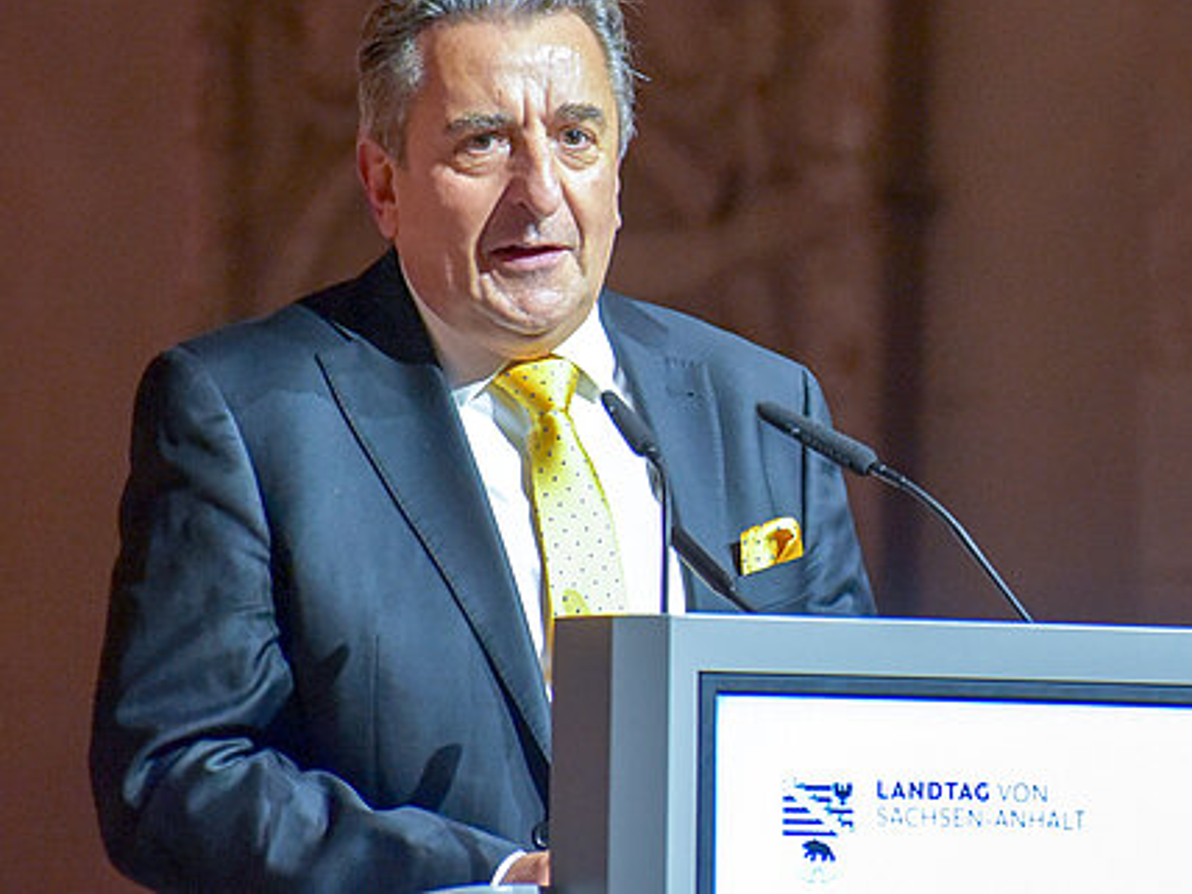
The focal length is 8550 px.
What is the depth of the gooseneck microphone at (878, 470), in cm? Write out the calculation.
Opposite edges: (759, 402), (1031, 614)
True size across the view ≈ 20.4 cm
Size in pixels = √((1031 - 759)² + (614 - 402)²) = 345 px
Distance = focal length · true size / size in pixels = 8550 · 20.4 / 345 = 505.6 cm
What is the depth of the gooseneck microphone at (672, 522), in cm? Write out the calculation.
Opposite edges: (608, 391), (733, 606)
True size across the view ≈ 14.8 cm
Size in pixels = √((733 - 608)² + (606 - 391)²) = 249 px
Distance = focal length · true size / size in pixels = 8550 · 14.8 / 249 = 508.2 cm
